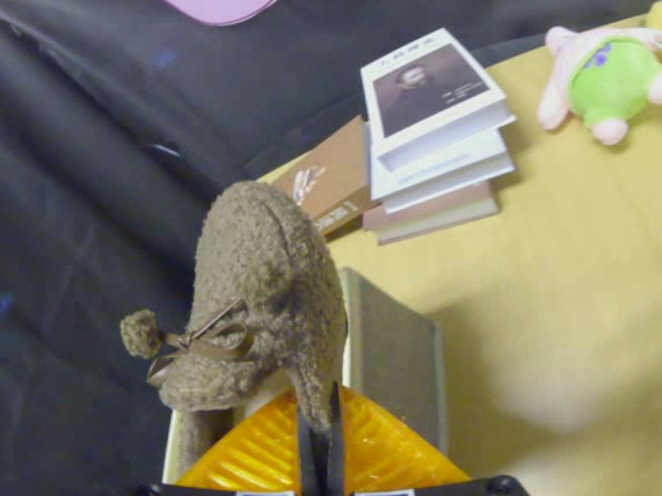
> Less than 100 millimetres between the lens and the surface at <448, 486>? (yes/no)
Yes.
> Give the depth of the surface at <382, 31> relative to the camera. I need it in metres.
About 0.636 metres.
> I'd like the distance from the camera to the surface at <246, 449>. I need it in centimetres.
About 9.5 centimetres.
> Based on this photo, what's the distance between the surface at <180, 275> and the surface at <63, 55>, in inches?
About 28.4 inches.
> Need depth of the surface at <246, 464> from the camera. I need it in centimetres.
About 8.7 centimetres.
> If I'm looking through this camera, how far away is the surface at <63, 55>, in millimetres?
About 641 millimetres.
